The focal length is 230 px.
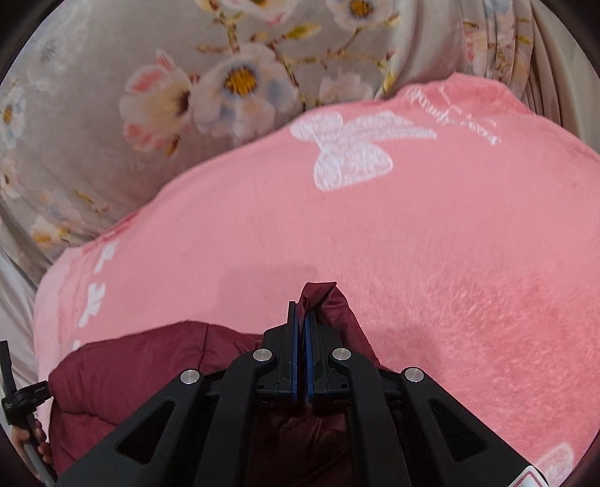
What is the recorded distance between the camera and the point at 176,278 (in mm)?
278

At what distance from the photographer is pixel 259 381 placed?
7.0cm

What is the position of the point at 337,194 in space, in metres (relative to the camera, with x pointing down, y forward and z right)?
(-0.065, 0.262, 0.042)

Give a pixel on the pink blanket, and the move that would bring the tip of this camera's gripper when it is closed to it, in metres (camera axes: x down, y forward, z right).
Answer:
[431, 244], offset (-0.043, 0.044, 0.108)

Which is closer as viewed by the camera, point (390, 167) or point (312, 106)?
point (390, 167)

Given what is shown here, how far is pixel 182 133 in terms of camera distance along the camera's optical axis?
0.395m

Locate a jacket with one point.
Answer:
(330, 300)

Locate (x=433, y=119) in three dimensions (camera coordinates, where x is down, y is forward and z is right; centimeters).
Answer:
(-25.4, 34.1, 25.5)

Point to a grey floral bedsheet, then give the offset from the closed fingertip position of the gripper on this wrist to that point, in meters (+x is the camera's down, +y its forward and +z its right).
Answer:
(131,112), offset (-0.308, 0.173, -0.333)

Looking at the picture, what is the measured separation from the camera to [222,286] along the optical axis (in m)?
0.232

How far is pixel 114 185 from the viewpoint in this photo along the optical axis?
1.332 ft

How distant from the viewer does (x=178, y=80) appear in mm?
302

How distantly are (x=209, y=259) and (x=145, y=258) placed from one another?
0.598ft

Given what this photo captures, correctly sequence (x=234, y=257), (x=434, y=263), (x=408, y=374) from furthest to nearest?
1. (x=234, y=257)
2. (x=434, y=263)
3. (x=408, y=374)

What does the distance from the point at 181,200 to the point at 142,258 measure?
133 mm

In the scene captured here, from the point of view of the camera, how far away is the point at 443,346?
0.391ft

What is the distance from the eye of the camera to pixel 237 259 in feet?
0.827

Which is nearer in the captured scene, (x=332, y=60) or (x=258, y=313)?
(x=258, y=313)

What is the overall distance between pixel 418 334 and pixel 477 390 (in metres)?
0.058

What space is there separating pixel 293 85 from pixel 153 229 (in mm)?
406
